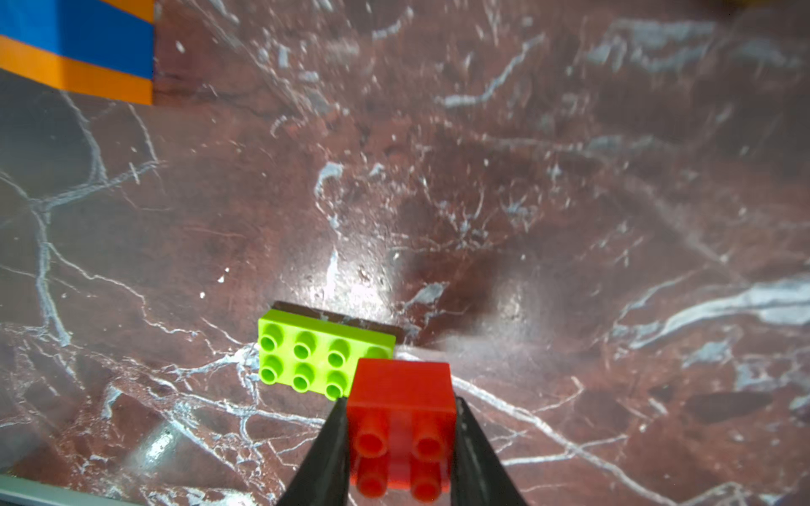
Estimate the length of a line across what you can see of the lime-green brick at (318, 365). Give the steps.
Physical span ≈ 3.3 cm
Endpoints: (313, 391), (329, 322)
Span in the image = √((329 - 313)² + (391 - 322)²) = 71 px
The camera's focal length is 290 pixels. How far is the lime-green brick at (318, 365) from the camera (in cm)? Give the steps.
Distance from the camera = focal length · physical span / span in the image = 290 · 3.3 / 71 = 13.5 cm
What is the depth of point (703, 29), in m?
0.087
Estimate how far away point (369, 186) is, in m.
0.117
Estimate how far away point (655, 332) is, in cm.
11.4
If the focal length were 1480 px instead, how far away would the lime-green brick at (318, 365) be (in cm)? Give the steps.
Distance from the camera = focal length · physical span / span in the image = 1480 · 3.3 / 71 = 68.8 cm
